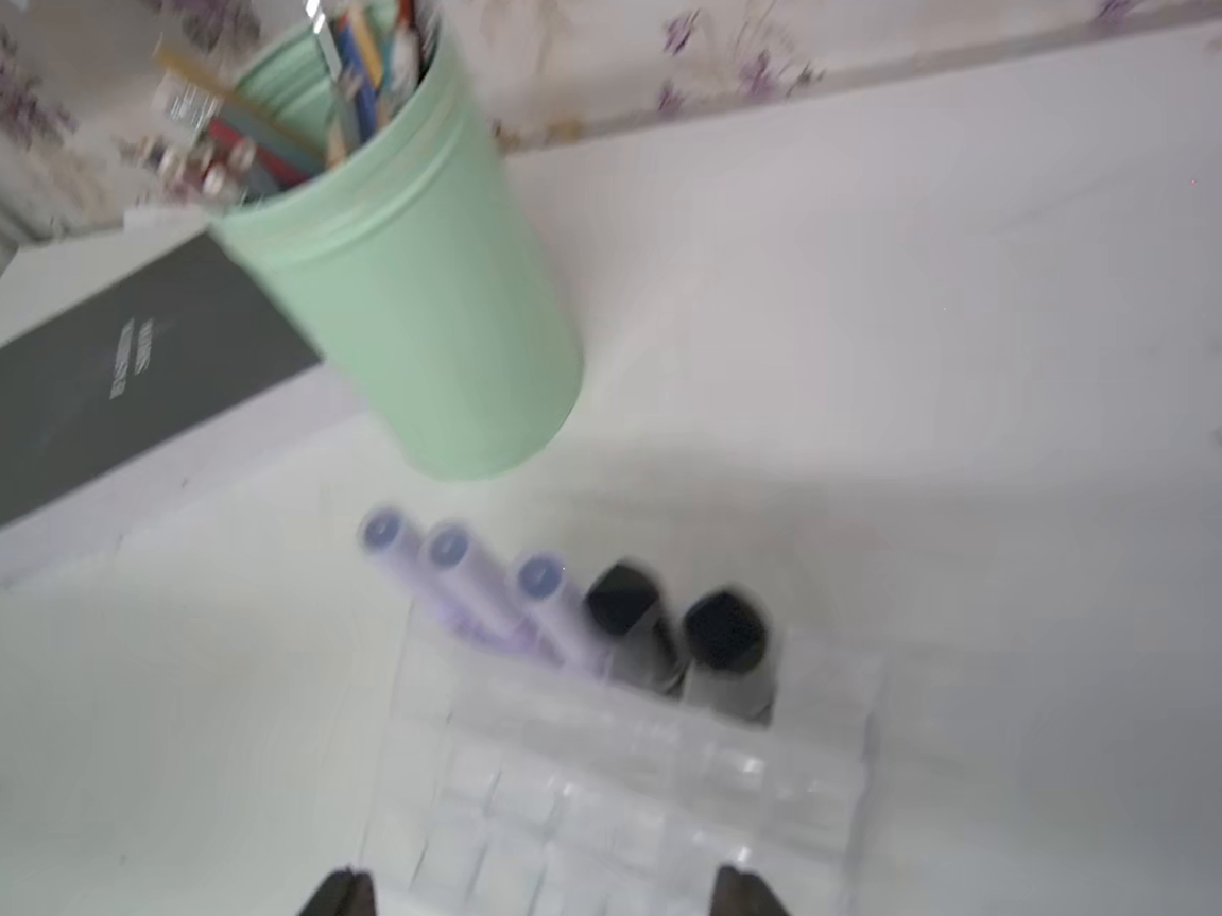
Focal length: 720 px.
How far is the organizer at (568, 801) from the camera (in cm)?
26.3
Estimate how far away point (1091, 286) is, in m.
0.287
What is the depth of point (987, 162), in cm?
33.3
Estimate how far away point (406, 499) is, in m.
0.358
